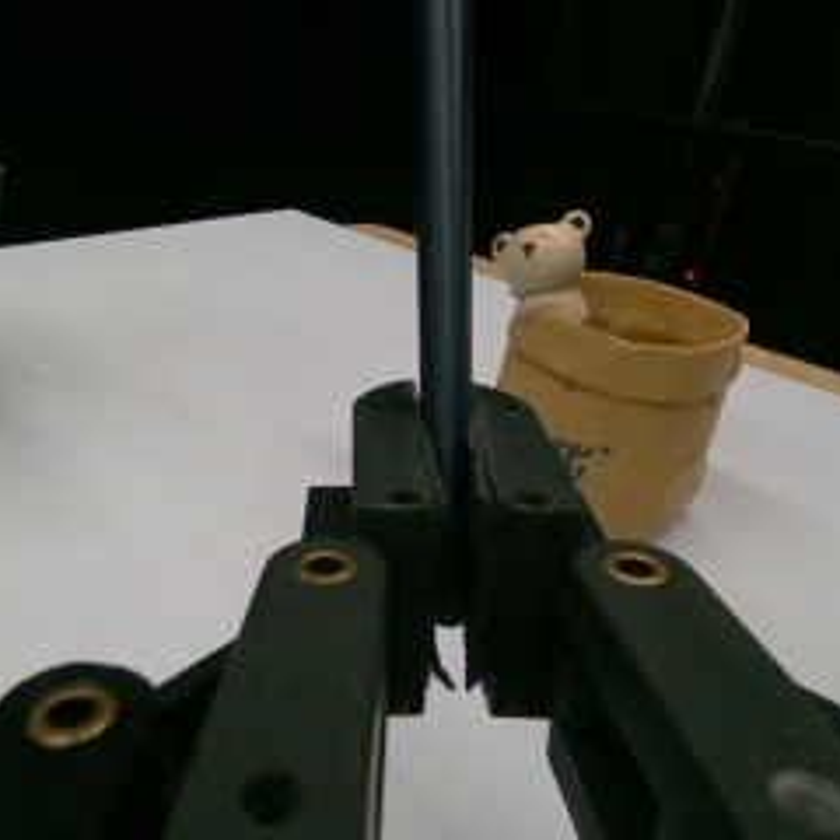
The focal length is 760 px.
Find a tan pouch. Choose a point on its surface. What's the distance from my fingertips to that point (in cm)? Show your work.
Where the fingertips would meet: at (430, 463), depth ≈ 11.2 cm
Tan pouch: at (621, 376), depth ≈ 23.8 cm
Forward = object depth − fingertip depth = 23.8 − 11.2 = 12.6 cm
Right of the fingertips ≈ 7.0 cm
Down from the fingertips ≈ -2.0 cm
Total distance = √(forward² + right² + down²) = √(12.6² + 7.0² + (-2.0)²) = 14.6 cm
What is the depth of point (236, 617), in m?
0.225
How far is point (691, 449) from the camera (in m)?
0.253
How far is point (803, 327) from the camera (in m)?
1.645
